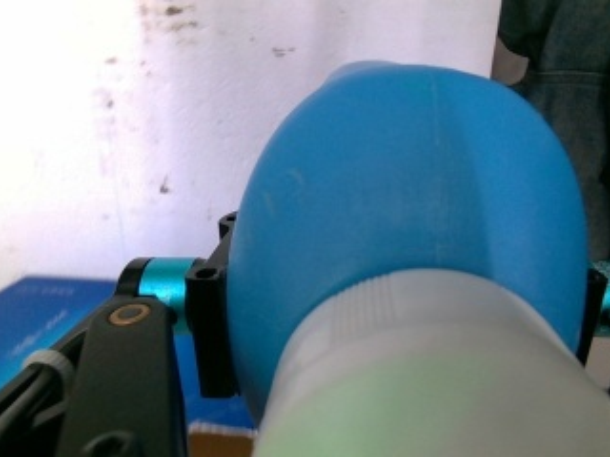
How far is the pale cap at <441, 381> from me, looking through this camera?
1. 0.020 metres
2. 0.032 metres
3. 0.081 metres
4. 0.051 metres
4. 0.051 metres
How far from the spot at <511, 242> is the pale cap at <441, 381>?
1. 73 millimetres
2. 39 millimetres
2. 39 millimetres
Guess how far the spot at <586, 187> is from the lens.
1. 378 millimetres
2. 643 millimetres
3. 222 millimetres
1. 378 millimetres
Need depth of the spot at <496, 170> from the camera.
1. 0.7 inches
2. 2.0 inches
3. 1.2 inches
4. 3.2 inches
4. 3.2 inches
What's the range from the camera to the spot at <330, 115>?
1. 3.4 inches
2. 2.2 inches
1. 3.4 inches
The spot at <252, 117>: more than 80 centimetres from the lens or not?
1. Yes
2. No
2. No
